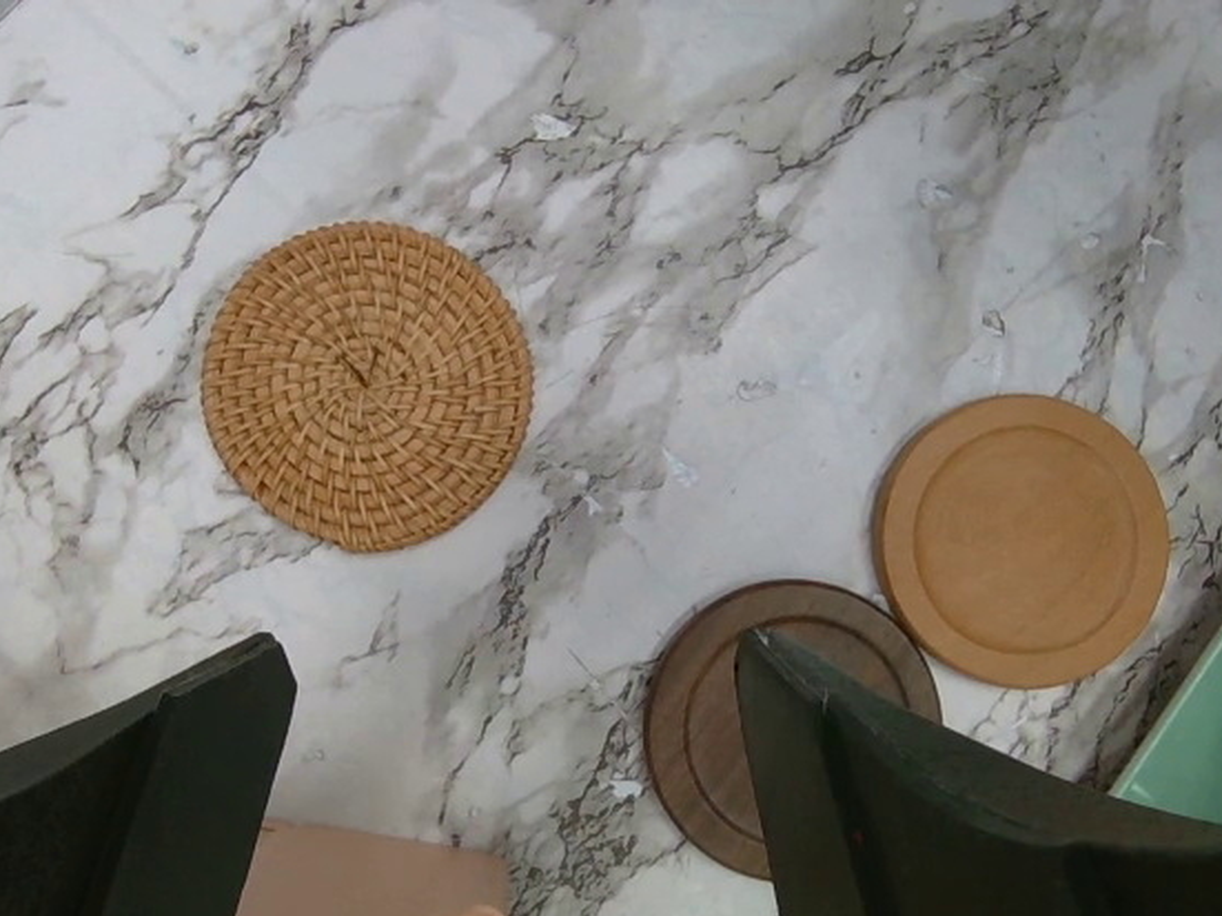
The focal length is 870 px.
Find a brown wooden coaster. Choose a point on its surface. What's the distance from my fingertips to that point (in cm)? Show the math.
Where the fingertips would meet: at (511, 652), depth ≈ 14.9 cm
Brown wooden coaster: at (1021, 515), depth ≈ 26.4 cm
Forward = object depth − fingertip depth = 26.4 − 14.9 = 11.5 cm
Right of the fingertips ≈ 15.0 cm
Down from the fingertips ≈ -2.7 cm
Total distance = √(forward² + right² + down²) = √(11.5² + 15.0² + (-2.7)²) = 19.1 cm
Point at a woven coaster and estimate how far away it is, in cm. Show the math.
Pixel: (364, 387)
Edge pixels: (223, 311), (512, 456)
Size in the image = √((512 − 223)² + (456 − 311)²) = 323 px
Physical size ≈ 9.8 cm
Distance = focal length × physical size ÷ size in the image = 870 × 9.8 ÷ 323 = 26.4 cm
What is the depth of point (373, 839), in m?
0.255
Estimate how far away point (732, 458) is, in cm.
26.8
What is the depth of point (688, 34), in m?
0.273
